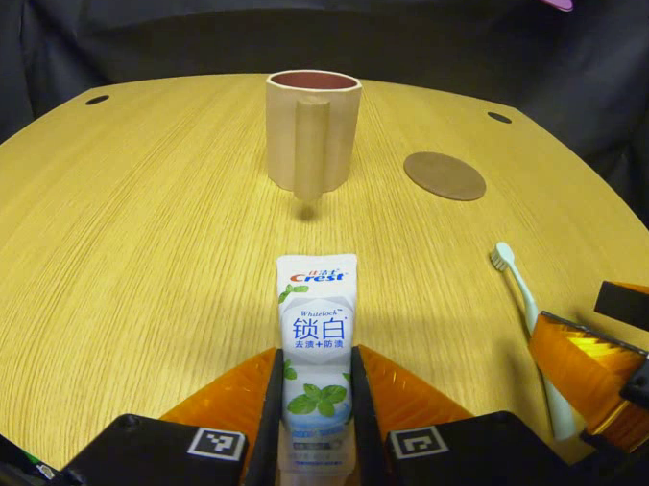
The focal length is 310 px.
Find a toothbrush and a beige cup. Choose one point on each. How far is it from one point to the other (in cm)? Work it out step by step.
Toothbrush: pixel (503, 255), depth: about 20.4 cm
Beige cup: pixel (290, 95), depth: about 19.4 cm
Gap in the image plane: about 20.6 cm
Depth gap = 20.4 - 19.4 = 1.0 cm
Total distance = sqrt(gap in the image plane^2 + depth gap^2) = sqrt(20.6^2 + 1.0^2) = 20.6 cm
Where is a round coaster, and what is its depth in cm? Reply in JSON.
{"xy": [435, 172], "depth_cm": 29.7}
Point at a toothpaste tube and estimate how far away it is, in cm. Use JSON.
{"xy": [316, 279], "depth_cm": 14.0}
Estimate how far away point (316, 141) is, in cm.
19.2
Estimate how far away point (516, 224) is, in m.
0.25
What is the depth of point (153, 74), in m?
0.55
